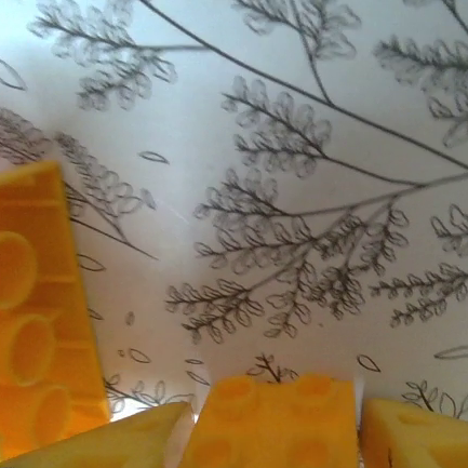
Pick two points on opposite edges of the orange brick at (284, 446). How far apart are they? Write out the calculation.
Actual size ~ 3.0 cm
Edge pixels: (187, 446), (358, 446)
Size in the image = 358 - 187 = 171 px
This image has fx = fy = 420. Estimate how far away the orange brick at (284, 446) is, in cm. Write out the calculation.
Distance = focal length * actual size / size in the image = 420 * 3.0 / 171 = 7.4 cm
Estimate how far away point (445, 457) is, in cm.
7.1
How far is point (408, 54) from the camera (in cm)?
6.4
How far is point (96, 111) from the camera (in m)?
0.074
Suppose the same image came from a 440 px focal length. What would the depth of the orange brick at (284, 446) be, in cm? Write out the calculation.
Distance = focal length * actual size / size in the image = 440 * 3.0 / 171 = 7.7 cm
